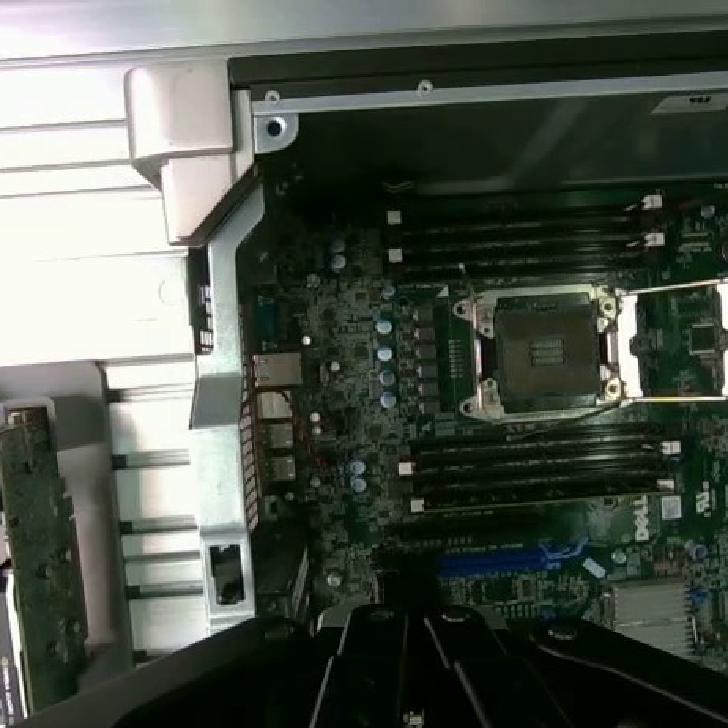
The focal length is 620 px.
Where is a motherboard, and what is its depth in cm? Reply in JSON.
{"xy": [520, 394], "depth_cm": 35.2}
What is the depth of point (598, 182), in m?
0.343
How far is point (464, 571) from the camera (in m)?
0.353
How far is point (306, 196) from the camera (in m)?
0.321
